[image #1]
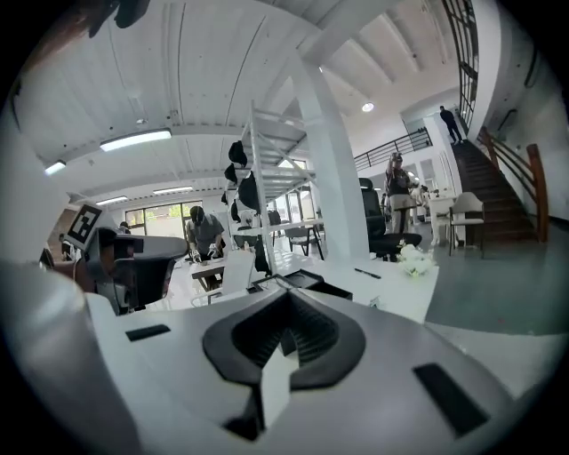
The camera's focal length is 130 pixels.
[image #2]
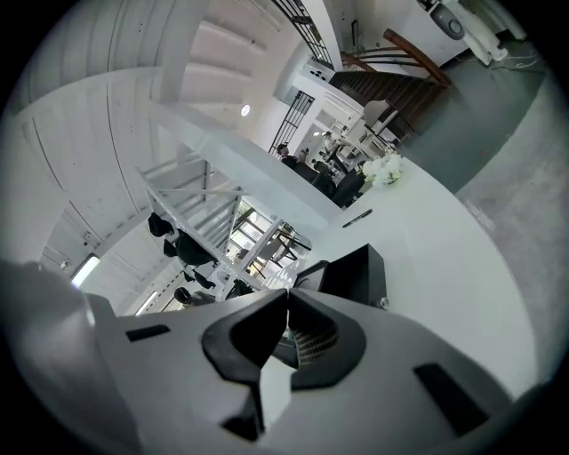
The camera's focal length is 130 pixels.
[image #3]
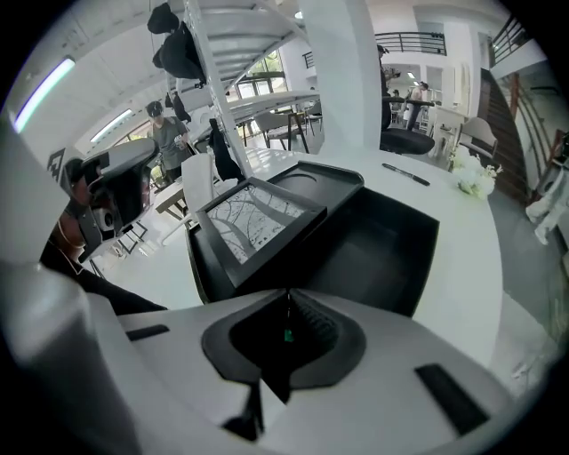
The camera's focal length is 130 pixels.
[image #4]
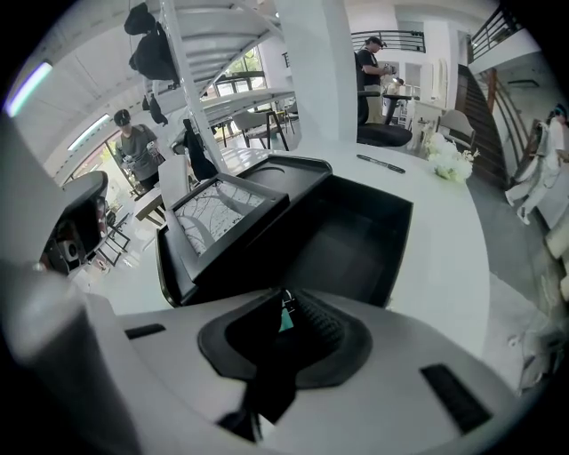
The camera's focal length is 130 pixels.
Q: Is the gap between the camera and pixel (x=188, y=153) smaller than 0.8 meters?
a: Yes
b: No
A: a
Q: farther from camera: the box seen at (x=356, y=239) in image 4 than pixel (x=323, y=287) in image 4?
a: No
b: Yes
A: b
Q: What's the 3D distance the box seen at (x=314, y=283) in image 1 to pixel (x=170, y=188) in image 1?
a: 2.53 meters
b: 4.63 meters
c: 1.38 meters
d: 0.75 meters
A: b
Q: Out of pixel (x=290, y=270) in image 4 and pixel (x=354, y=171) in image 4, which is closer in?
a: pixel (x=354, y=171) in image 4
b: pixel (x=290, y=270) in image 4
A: b
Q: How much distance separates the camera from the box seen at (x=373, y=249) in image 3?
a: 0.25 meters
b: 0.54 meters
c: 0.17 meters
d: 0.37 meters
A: c
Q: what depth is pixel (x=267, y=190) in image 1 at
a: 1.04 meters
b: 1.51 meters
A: b
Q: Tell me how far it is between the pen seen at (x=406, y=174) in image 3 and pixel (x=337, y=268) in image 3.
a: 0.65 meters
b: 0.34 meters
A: b
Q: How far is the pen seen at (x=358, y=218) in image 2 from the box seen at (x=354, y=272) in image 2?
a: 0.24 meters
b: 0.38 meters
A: a
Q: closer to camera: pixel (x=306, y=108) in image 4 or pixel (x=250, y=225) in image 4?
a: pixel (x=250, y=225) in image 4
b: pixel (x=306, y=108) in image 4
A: a
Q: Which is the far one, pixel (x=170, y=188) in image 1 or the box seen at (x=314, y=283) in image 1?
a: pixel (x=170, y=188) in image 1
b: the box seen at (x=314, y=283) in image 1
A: a
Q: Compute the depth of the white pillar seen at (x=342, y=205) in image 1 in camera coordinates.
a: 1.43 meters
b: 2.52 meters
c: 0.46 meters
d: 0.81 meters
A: d
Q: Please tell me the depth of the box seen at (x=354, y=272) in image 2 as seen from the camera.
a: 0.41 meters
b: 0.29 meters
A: b
